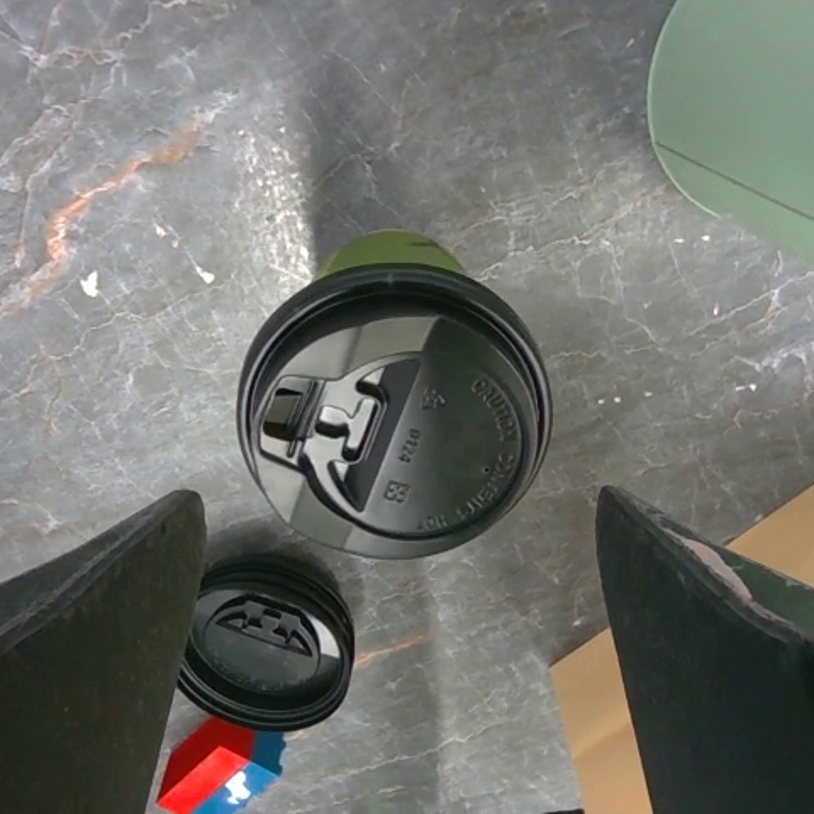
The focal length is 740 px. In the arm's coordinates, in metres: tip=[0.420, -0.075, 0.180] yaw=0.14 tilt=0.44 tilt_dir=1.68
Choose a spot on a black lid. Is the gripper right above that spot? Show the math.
Black lid: at (392, 377)
Where the gripper would land: (395, 398)
Error right in the image ≈ -0.001 m
Error up in the image ≈ 0.007 m
Image right, in the arm's axes = (cos(yaw), sin(yaw)) = (cos(0.14), sin(0.14)) = (0.990, 0.140)
Image up, in the arm's axes = (-sin(yaw), cos(yaw)) = (-0.140, 0.990)
Move = error right × image right + error up × image up = -0.001 × (0.990, 0.140) + 0.007 × (-0.140, 0.990) = (-0.002, 0.007) m
New position = tip + move = (0.420, -0.075) + (-0.002, 0.007) = (0.418, -0.068) m
Length of the move = √((-0.002)² + 0.007²) = 0.007 m
Lined up (within 0.02 m)? 0.007 < 0.02, so yes
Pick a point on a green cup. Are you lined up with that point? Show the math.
Green cup: at (801, 85)
Where the gripper would land: (395, 398)
Error right in the image ≈ 0.096 m
Error up in the image ≈ 0.076 m
Image right, in the arm's axes = (cos(yaw), sin(yaw)) = (cos(0.14), sin(0.14)) = (0.990, 0.140)
Image up, in the arm's axes = (-sin(yaw), cos(yaw)) = (-0.140, 0.990)
Move = error right × image right + error up × image up = 0.096 × (0.990, 0.140) + 0.076 × (-0.140, 0.990) = (0.084, 0.089) m
New position = tip + move = (0.420, -0.075) + (0.084, 0.089) = (0.504, 0.014) m
Length of the move = √(0.084² + 0.089²) = 0.122 m
Lined up (within 0.02 m)? 0.122 ≥ 0.02, so no
